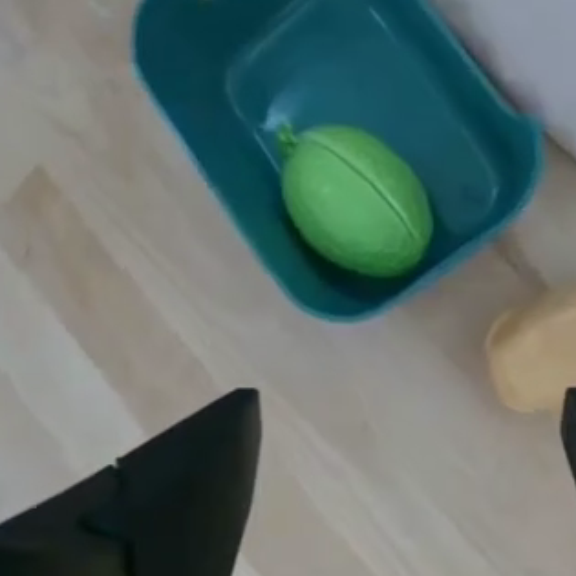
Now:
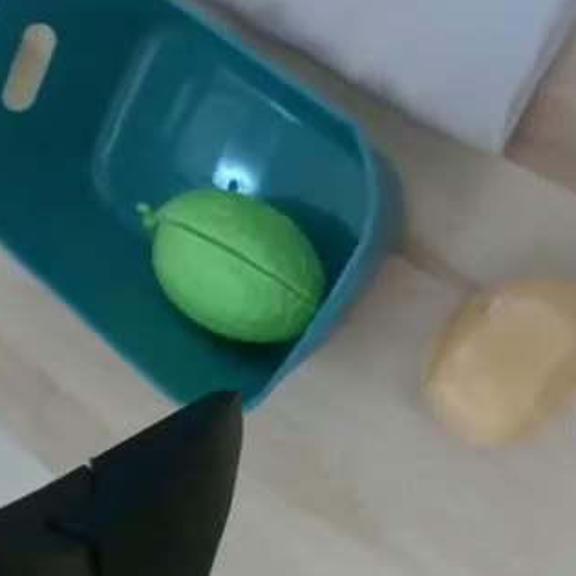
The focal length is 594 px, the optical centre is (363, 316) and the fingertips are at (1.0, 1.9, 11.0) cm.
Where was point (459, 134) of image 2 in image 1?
out of view
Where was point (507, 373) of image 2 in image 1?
[564, 359]
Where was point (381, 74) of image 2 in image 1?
[532, 86]
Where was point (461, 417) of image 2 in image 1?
[512, 385]
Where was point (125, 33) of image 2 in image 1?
out of view
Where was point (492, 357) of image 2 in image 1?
[551, 344]
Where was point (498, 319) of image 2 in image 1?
[561, 316]
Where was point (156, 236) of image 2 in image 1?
[294, 152]
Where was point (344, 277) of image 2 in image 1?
[476, 242]
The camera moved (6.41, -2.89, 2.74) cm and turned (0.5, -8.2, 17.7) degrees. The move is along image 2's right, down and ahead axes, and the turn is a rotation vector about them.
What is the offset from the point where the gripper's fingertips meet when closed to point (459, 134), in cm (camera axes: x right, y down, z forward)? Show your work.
Same point in image 1: out of view, so can't triangulate
Depth ≈ 19.7 cm
Right of the camera = (x − centre x) × depth / focal length = (459 − 363) × 19.7 / 594 = 3.2 cm
Down from the camera = (y − centre y) × depth / focal length = (134 − 316) × 19.7 / 594 = -6.0 cm
Offset = (right, down, depth) − fingertips = (3.2, -6.0, 19.7) − (1.0, 1.9, 11.0) = (2.2, -7.9, 8.7) cm
Is that point where the fingertips would close? no
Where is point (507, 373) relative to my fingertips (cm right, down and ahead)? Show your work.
Same point in image 1: (564, 359)
Lens distortion: small
Without the rotation = (564, 359) rotated by (-0.5, 8.2, -17.7) degrees = (668, 286)
Parallax in x = 668 − 507 = 161 px
Pixels from centre = 668 − 363 = 305 px
Depth = (focal length × move right − pixels from centre × move ahead) / parallax = (594 × 6.41 − 305 × 2.74) / 161 = (3807.54 − 835.7) / 161 = 2971.84 / 161 = 18.5 cm
Right of the camera = (x − centre x) × depth / focal length = (507 − 363) × 18.5 / 594 = 4.5 cm
Down from the camera = (y − centre y) × depth / focal length = (373 − 316) × 18.5 / 594 = 1.8 cm
Offset = (right, down, depth) − fingertips = (4.5, 1.8, 18.5) − (1.0, 1.9, 11.0) = (3.5, -0.1, 7.5) cm
Is that point where the fingertips would close? no
